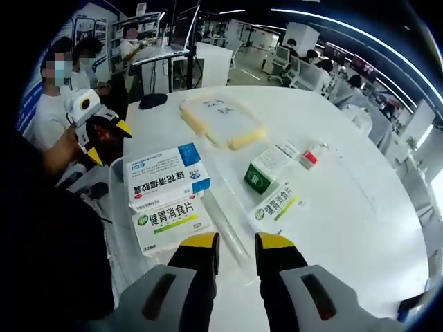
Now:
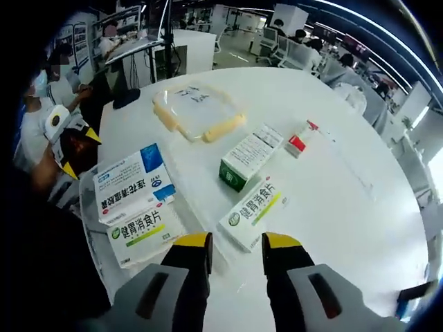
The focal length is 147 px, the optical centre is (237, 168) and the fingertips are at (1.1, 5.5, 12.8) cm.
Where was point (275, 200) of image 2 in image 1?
[292, 202]
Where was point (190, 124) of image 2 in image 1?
[217, 131]
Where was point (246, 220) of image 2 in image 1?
[270, 216]
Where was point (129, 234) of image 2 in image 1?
[158, 221]
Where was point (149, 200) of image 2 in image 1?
[185, 191]
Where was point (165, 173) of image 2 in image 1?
[203, 168]
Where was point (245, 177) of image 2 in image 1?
[271, 179]
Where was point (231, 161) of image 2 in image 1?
[259, 165]
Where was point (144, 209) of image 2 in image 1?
[177, 200]
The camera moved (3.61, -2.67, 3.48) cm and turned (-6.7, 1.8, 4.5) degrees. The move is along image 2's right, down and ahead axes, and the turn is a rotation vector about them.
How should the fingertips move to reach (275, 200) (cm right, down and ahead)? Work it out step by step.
Match in image 1: (292, 202)
Lens distortion: small
Corrected for the turn = (292, 202) rotated by (6.7, -1.8, -4.5) degrees = (288, 180)
Parallax in y = 180 - 200 = -20 px
Pixels from centre = 180 - 168 = 12 px
Depth = (focal length · move down - pixels from centre · move ahead) / parallax = (147 · (-2.67) - 12 · 3.48) / (-20) = (-392.49 - 41.76) / (-20) = -434.25 / (-20) = 21.7 cm
Right of the camera ≈ 5.8 cm
Down from the camera ≈ 4.9 cm
From the fingertips = (right, down, depth) - fingertips = (5.8, 4.9, 21.7) - (1.1, 5.5, 12.8) = (4.7, -0.6, 8.9) cm
Between the fingers? no
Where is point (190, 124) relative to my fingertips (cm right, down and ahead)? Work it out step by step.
Match in image 1: (217, 131)
Lens distortion: too large to triangulate
Depth ≈ 29.1 cm
Right of the camera ≈ -9.9 cm
Down from the camera ≈ -9.5 cm
From the fingertips = (right, down, depth) - fingertips = (-9.9, -9.5, 29.1) - (1.1, 5.5, 12.8) = (-11.0, -15.0, 16.3) cm
Between the fingers? no
